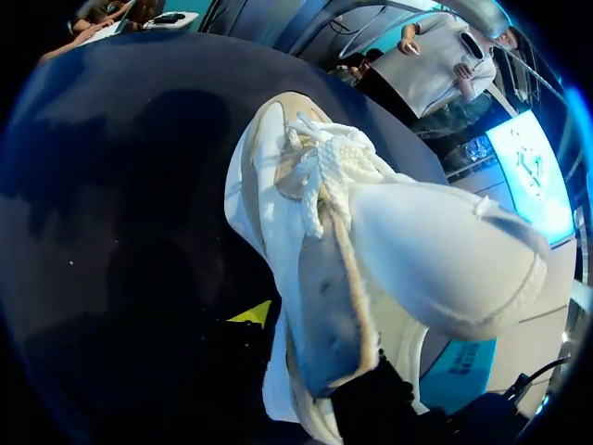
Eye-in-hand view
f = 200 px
Checking: how far is the spot at (237, 82) from my camera right now?
Options: 19.1 cm | 33.2 cm | 57.6 cm
19.1 cm
I need to know: is the spot at (255, 106) nearer the camera than the spot at (212, 213) is?
Options: No | Yes
No
Find the depth of the spot at (222, 230).
Options: 14.1 cm | 61.3 cm | 29.4 cm
14.1 cm
